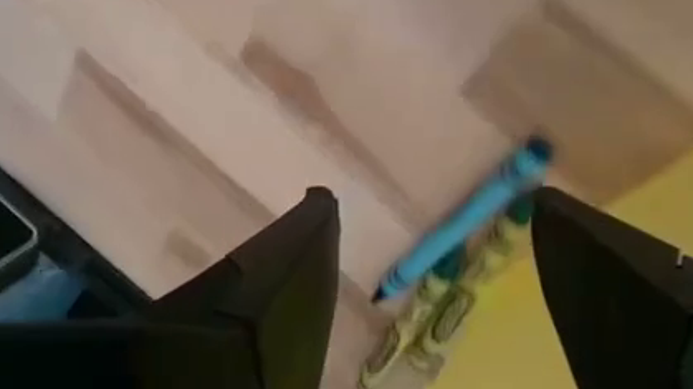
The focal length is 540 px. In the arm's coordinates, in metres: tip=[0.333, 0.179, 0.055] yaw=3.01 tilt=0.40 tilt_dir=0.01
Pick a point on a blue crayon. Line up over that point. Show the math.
Blue crayon: at (521, 172)
Going straight down, the gripper lands at: (506, 105)
Offset right in the image ≈ 0.007 m
Offset up in the image ≈ -0.020 m
Image right, in the arm's axes = (cos(yaw), sin(yaw)) = (cos(3.01), sin(3.01)) = (-0.991, 0.131)
Image up, in the arm's axes = (-sin(yaw), cos(yaw)) = (-0.131, -0.991)
Move = offset right * image right + offset up * image up = 0.007 * (-0.991, 0.131) + (-0.020) * (-0.131, -0.991) = (-0.004, 0.021) m
Target = tip + move = (0.333, 0.179) + (-0.004, 0.021) = (0.329, 0.200) m
Distance to move = sqrt((-0.004)^2 + 0.021^2) = 0.021 m
Already lined up (within 0.02 m)? 0.021 >= 0.02, so no
